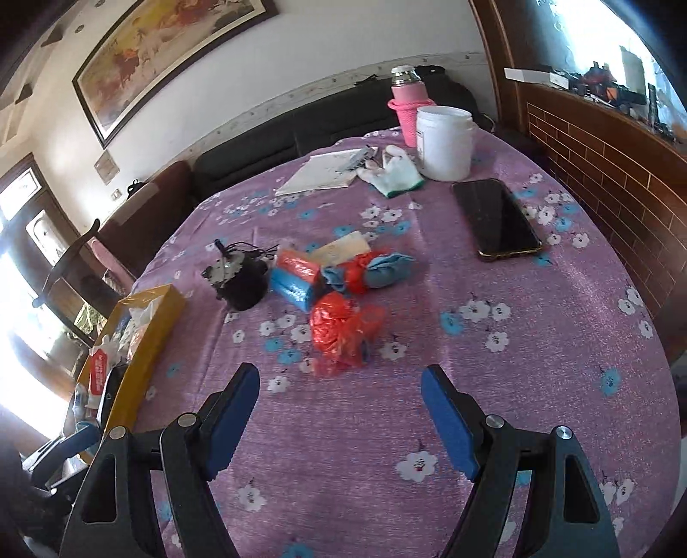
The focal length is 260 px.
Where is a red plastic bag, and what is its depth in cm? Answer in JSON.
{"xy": [344, 330], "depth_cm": 20.2}
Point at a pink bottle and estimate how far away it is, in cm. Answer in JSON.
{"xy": [408, 89], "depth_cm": 37.9}
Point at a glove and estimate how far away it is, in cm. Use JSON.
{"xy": [399, 177], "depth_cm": 35.6}
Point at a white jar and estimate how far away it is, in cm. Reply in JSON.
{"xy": [445, 128], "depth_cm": 28.4}
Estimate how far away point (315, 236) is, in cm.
36.4
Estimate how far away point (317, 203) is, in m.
0.439
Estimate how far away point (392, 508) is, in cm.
12.8
